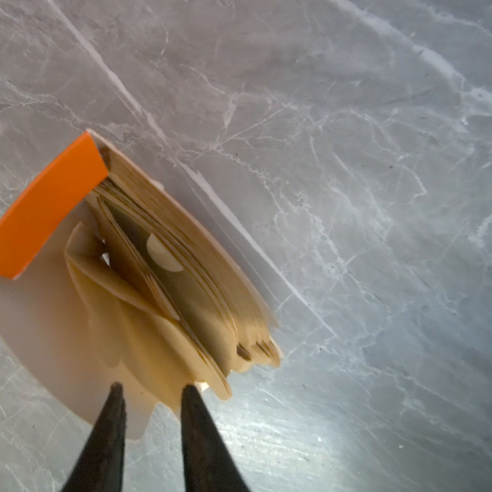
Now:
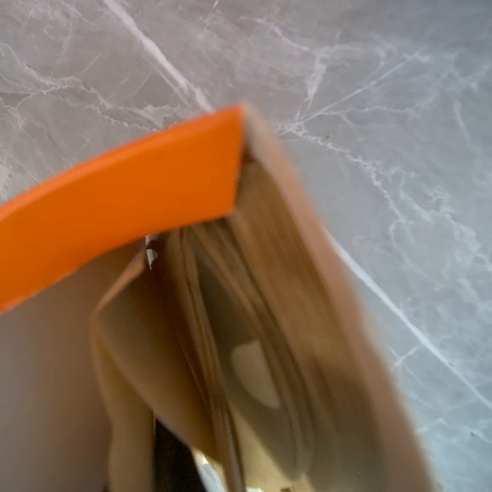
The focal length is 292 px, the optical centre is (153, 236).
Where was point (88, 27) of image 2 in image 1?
[62, 56]
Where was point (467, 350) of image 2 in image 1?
[318, 295]
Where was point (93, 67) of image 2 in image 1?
[67, 88]
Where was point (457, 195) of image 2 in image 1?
[311, 196]
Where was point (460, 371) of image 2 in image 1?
[314, 309]
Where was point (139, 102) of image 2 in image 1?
[104, 120]
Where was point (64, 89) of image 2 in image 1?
[41, 103]
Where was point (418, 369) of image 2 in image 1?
[291, 309]
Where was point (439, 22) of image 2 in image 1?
[301, 85]
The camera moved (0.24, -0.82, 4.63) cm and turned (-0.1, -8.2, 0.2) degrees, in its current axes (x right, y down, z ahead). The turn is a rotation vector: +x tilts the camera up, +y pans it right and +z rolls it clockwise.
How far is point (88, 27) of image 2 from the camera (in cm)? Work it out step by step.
Match in image 1: (62, 56)
Lens distortion: small, but non-square pixels can throw off triangulation
Depth ≈ 16.3 cm
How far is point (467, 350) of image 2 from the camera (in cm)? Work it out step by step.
Match in image 1: (318, 295)
Lens distortion: small, but non-square pixels can throw off triangulation
Depth ≈ 10.8 cm
